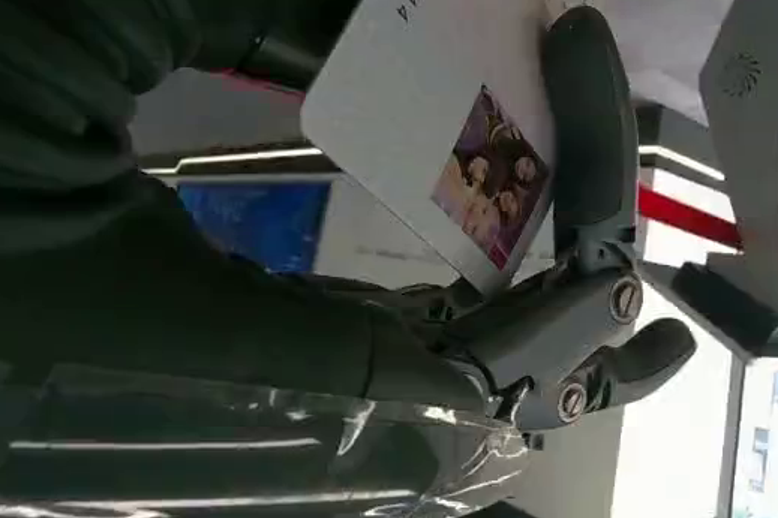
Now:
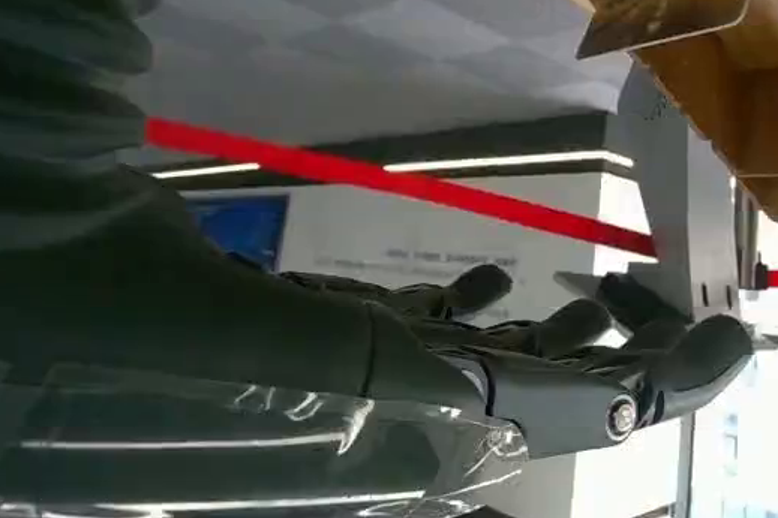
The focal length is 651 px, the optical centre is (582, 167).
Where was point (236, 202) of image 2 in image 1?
[281, 187]
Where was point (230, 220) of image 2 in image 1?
[272, 205]
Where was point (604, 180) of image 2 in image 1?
[657, 176]
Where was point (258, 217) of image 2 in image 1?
[302, 203]
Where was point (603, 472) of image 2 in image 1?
[643, 482]
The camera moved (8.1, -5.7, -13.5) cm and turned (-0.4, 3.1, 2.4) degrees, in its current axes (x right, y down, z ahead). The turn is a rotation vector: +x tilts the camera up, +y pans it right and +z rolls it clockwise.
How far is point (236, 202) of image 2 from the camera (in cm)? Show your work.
Same point in image 1: (281, 187)
Lens distortion: small
Corrected for the turn = (281, 187) rotated by (0.4, -3.1, -2.4) degrees = (238, 197)
Shift in y = 197 − 202 = -5 px, too small to triangulate
Depth ≈ 584.7 cm
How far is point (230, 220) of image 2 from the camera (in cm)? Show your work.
Same point in image 1: (272, 205)
Lens distortion: small
Corrected for the turn = (272, 205) rotated by (0.4, -3.1, -2.4) degrees = (230, 215)
Shift in y = 215 − 220 = -5 px, too small to triangulate
Depth ≈ 581.7 cm
